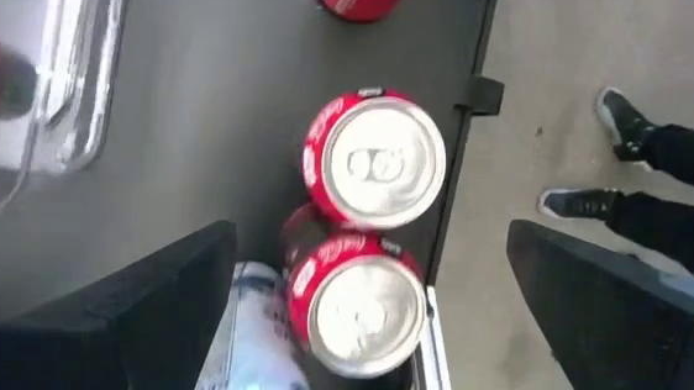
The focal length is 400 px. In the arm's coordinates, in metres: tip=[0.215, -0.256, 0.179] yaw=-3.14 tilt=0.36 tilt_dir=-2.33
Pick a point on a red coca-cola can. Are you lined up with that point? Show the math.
Red coca-cola can: at (374, 156)
Going straight down, the gripper lands at: (327, 202)
Offset right in the image ≈ 0.019 m
Offset up in the image ≈ 0.020 m
Image right, in the arm's axes = (cos(yaw), sin(yaw)) = (cos(-3.14), sin(-3.14)) = (-1.000, -0.002)
Image up, in the arm's axes = (-sin(yaw), cos(yaw)) = (0.002, -1.000)
Move = offset right * image right + offset up * image up = 0.019 * (-1.000, -0.002) + 0.020 * (0.002, -1.000) = (-0.019, -0.020) m
Goal = tip + move = (0.215, -0.256) + (-0.019, -0.020) = (0.196, -0.276) m
Length of the move = sqrt((-0.019)^2 + (-0.020)^2) = 0.028 m
Lined up (within 0.02 m)? 0.028 >= 0.02, so no
